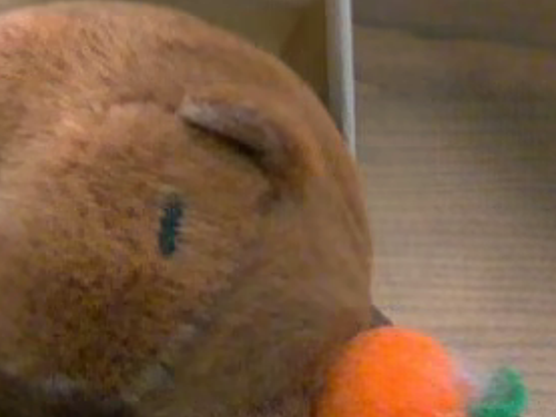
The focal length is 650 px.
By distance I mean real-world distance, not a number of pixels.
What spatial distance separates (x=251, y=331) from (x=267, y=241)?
1.3 cm

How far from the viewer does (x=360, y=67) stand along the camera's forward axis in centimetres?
24.0

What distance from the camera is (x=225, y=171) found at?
0.091 metres

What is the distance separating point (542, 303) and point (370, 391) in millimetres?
183

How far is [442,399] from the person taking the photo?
7.9 cm

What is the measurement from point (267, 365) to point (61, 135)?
0.043 metres

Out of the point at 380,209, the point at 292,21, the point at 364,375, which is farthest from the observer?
the point at 380,209

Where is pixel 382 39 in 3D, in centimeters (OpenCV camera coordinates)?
(3.7, -6.1, 24.2)

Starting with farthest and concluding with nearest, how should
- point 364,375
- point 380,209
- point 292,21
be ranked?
point 380,209, point 292,21, point 364,375

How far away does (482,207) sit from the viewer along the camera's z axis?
0.243 meters

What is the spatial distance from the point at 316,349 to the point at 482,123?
18.0 centimetres

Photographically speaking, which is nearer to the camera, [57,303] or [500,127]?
[57,303]

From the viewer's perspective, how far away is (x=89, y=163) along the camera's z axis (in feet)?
0.289

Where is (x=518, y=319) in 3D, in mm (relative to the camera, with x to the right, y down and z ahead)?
(81, 38, 243)

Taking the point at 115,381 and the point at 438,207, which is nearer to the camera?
the point at 115,381

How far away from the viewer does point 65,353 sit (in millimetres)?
82

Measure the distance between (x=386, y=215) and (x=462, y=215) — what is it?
27 mm

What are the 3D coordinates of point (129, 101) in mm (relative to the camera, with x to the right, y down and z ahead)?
(-22, -16, 95)

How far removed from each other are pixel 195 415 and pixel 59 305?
0.074ft

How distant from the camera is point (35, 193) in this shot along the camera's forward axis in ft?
0.285

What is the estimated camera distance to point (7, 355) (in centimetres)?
8.3

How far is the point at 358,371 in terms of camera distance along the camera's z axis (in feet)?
0.270

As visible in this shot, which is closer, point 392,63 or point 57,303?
point 57,303
